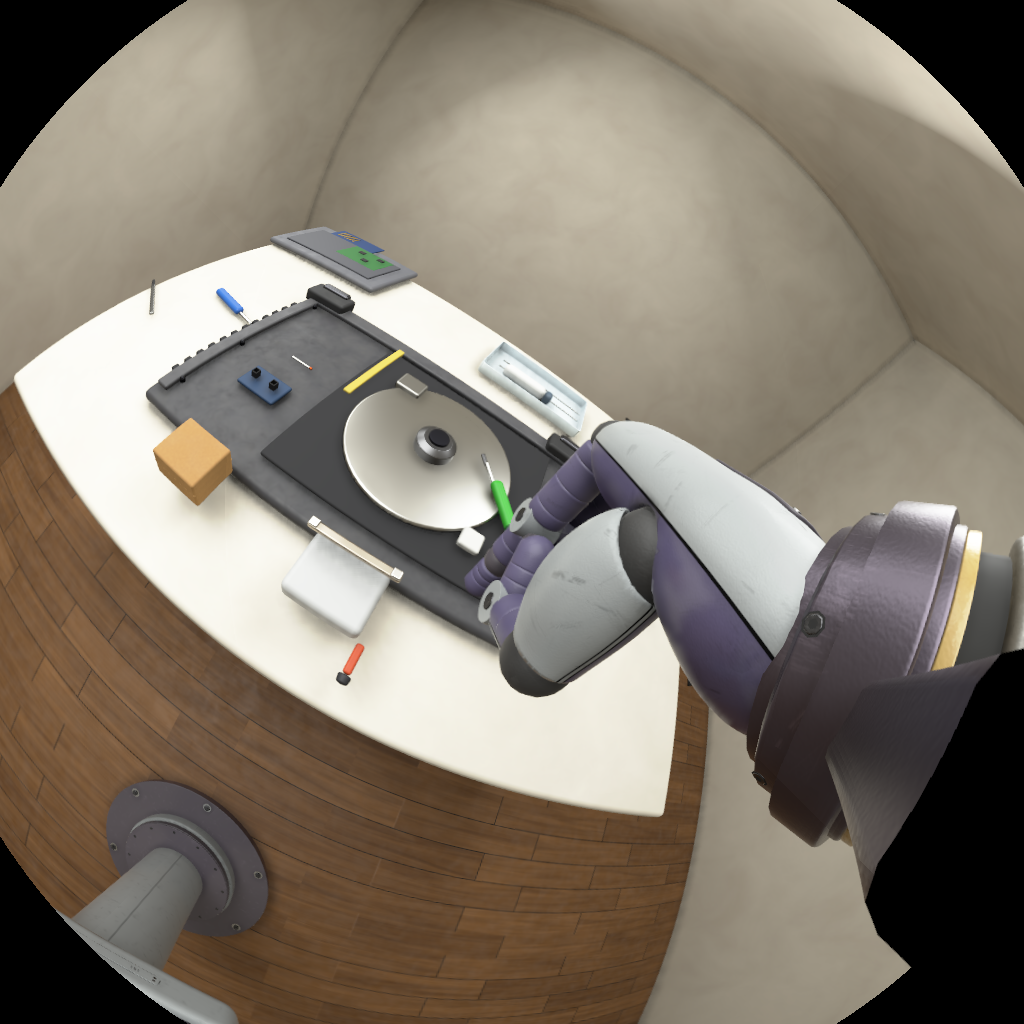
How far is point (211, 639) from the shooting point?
0.829m

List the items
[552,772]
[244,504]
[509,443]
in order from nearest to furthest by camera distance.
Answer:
1. [244,504]
2. [552,772]
3. [509,443]

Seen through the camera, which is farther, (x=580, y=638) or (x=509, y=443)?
(x=509, y=443)

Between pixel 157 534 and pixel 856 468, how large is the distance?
10.217 ft

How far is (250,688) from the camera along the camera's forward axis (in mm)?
831

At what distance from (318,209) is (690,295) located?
9.827ft

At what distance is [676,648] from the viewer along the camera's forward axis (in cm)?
6.3

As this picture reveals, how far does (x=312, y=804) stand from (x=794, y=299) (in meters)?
3.542

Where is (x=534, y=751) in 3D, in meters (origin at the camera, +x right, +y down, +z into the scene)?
(0.036, 0.386, 0.501)

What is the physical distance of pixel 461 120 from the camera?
1403mm

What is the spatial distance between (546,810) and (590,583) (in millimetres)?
1516

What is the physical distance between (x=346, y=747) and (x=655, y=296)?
2864mm

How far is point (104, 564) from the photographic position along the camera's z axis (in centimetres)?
66.9

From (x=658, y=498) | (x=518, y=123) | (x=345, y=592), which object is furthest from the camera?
(x=518, y=123)

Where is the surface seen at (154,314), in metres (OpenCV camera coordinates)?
(-0.849, -0.469, 0.472)

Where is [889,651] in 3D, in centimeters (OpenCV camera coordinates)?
(4.4, 1.6, 2.4)

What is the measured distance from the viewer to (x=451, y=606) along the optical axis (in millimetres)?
539

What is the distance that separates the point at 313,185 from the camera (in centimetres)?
177.2

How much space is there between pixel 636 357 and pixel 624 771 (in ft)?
8.258

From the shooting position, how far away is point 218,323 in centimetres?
57.3

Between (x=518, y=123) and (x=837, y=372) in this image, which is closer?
(x=518, y=123)

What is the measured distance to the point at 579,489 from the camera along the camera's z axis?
0.140m

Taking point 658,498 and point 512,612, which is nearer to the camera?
point 658,498
